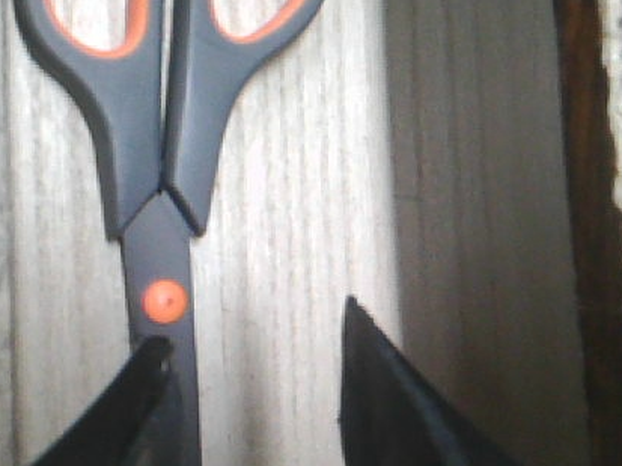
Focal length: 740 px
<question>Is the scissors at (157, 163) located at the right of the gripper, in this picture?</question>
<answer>No</answer>
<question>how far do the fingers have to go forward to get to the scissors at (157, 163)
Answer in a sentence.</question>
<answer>Ignoring sideways offset, the scissors at (157, 163) is ahead of the fingertips along the gripper's pointing direction by 6.1 centimeters.</answer>
